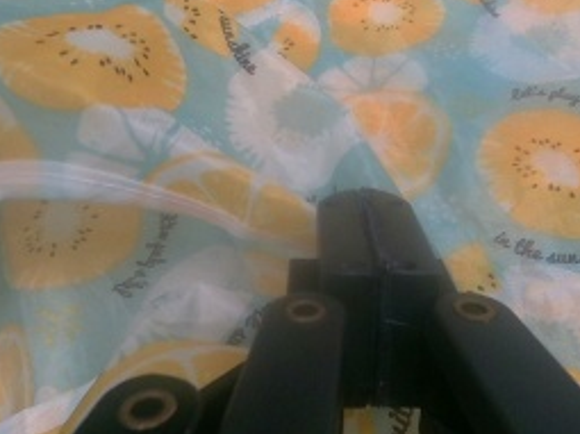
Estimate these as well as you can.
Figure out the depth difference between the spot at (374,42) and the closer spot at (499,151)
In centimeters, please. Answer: 3 cm
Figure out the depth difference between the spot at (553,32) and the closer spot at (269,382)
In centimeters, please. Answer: 11 cm
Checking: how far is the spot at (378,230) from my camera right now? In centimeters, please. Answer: 9 cm
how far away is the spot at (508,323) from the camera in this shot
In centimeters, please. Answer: 7 cm
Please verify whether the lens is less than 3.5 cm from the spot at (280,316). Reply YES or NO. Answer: NO
